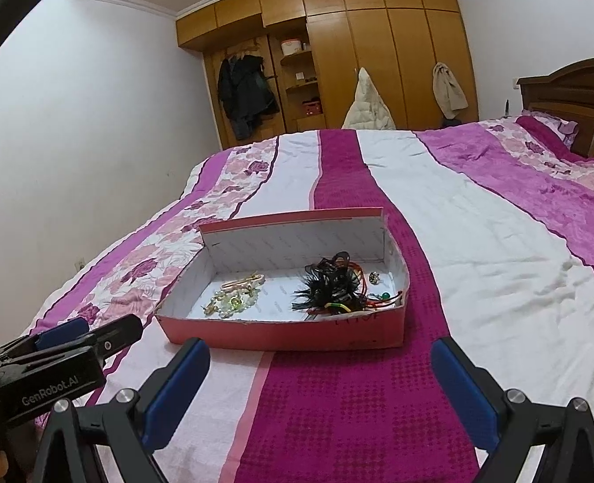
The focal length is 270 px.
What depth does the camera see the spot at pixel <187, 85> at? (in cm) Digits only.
251.1
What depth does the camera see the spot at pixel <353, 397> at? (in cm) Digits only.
19.1
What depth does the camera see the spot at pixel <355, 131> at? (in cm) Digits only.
120.2
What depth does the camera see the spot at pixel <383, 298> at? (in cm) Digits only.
29.0
